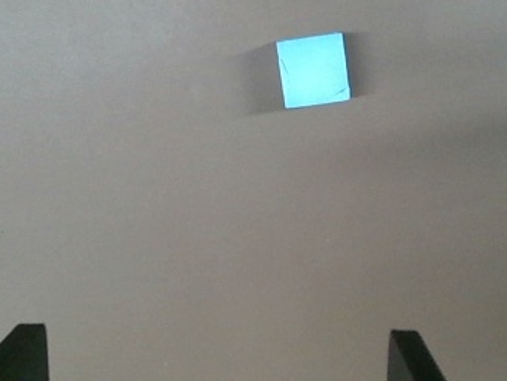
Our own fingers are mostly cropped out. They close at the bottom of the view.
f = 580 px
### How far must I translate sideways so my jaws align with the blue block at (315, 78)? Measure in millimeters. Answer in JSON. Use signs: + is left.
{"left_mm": -68}

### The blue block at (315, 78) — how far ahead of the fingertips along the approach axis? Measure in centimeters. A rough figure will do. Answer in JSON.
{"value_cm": 40}

